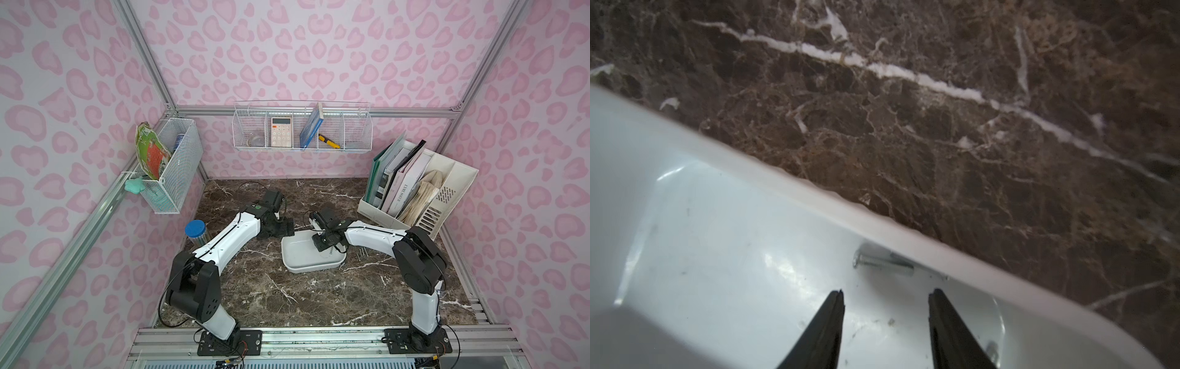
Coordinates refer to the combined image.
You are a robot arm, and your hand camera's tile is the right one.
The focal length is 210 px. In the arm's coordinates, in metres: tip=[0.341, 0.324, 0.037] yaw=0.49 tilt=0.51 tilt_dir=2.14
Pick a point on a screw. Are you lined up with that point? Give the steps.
Screw: pixel (881, 263)
Going straight down, the gripper lands at: (885, 283)
Error right in the image: about -0.002 m
Error up in the image: about 0.010 m
Image right, in the arm's axes = (cos(yaw), sin(yaw)) = (cos(0.49), sin(0.49)) = (0.882, 0.471)
Image up, in the arm's axes = (-sin(yaw), cos(yaw)) = (-0.471, 0.882)
Move = error right * image right + error up * image up = -0.002 * (0.882, 0.471) + 0.010 * (-0.471, 0.882) = (-0.006, 0.008) m
Target = tip + move = (0.341, 0.324) + (-0.006, 0.008) = (0.335, 0.332) m
Length of the move = sqrt((-0.006)^2 + 0.008^2) = 0.010 m
Lined up (within 0.02 m)? 0.010 < 0.02, so yes
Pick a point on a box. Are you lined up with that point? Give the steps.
Box: pixel (701, 240)
Going straight down, the gripper lands at: (885, 283)
Error right in the image: about -0.108 m
Error up in the image: about 0.021 m
Image right, in the arm's axes = (cos(yaw), sin(yaw)) = (cos(0.49), sin(0.49)) = (0.882, 0.471)
Image up, in the arm's axes = (-sin(yaw), cos(yaw)) = (-0.471, 0.882)
Move = error right * image right + error up * image up = -0.108 * (0.882, 0.471) + 0.021 * (-0.471, 0.882) = (-0.105, -0.032) m
Target = tip + move = (0.341, 0.324) + (-0.105, -0.032) = (0.236, 0.292) m
Length of the move = sqrt((-0.105)^2 + (-0.032)^2) = 0.110 m
Lined up (within 0.02 m)? 0.110 >= 0.02, so no
